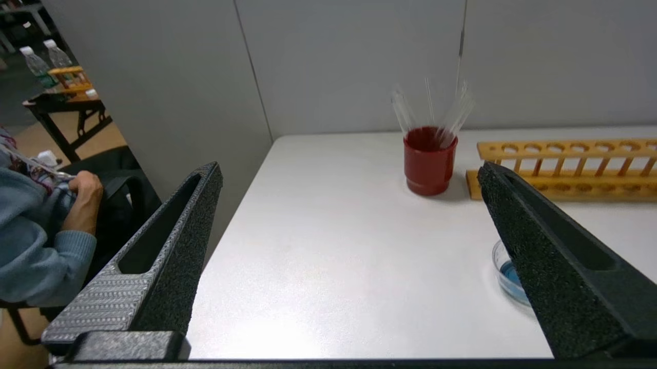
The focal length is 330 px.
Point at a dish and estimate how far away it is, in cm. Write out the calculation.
Position in the image: (505, 274)
Opposite edges: (493, 244), (518, 303)
Apparent span = sqrt((518 - 493)^2 + (303 - 244)^2) = 64 px
Real span ≈ 7.0 cm
Distance from the camera = focal length * real span / apparent span = 330 * 7.0 / 64 = 36.1 cm
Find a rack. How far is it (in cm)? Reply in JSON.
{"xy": [564, 169], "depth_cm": 52.8}
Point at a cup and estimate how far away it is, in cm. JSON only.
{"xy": [429, 159], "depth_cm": 49.4}
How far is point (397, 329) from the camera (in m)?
0.38
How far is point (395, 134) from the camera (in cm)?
70.1
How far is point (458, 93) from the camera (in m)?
0.64
